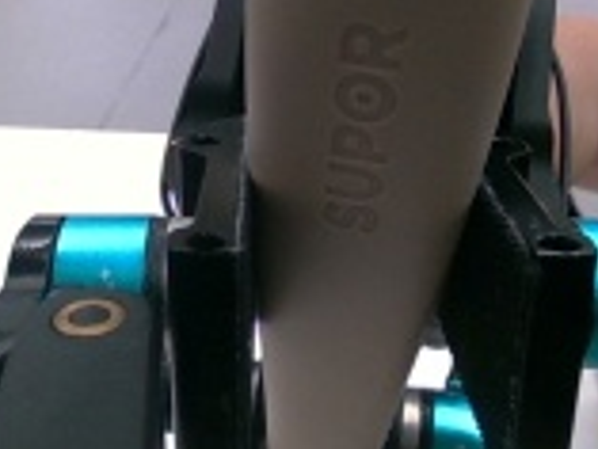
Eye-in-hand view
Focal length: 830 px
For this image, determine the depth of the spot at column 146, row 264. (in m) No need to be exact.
0.09 meters
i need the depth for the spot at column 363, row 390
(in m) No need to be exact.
0.11 meters
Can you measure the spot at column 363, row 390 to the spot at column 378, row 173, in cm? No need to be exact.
4 centimeters
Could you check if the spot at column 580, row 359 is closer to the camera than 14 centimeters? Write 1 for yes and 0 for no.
1
